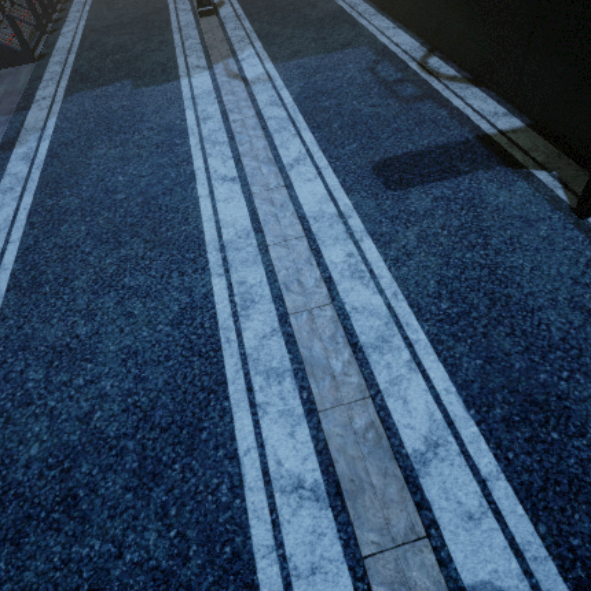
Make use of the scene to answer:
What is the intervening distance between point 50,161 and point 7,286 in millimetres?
3248

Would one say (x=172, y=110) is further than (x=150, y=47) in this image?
No

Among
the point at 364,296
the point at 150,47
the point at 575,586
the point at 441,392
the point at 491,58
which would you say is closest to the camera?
the point at 575,586

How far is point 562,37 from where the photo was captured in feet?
20.4

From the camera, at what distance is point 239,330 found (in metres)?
5.29

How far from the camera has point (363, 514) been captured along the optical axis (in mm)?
3954

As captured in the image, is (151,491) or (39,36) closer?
(151,491)

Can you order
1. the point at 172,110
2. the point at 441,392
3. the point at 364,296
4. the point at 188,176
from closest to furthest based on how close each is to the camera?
the point at 441,392 → the point at 364,296 → the point at 188,176 → the point at 172,110

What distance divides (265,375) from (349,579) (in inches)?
75.8

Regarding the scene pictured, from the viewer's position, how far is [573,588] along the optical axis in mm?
3532

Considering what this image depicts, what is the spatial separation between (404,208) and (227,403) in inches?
145

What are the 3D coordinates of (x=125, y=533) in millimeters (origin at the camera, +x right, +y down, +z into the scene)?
(-1474, 2036, 4081)

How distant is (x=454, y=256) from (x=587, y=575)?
334 centimetres

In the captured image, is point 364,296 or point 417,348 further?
point 364,296

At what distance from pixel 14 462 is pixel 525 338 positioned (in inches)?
213

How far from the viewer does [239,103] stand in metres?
8.88

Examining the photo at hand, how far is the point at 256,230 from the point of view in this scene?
6.41 metres

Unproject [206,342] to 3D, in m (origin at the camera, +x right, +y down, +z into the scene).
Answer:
(-1.03, 0.52, 5.23)

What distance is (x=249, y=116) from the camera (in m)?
8.49

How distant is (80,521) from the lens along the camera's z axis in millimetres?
4181

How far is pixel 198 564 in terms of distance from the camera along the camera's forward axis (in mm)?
3885

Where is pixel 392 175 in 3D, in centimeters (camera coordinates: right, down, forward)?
(155, -194, 685)

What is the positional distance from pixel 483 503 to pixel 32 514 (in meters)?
4.00
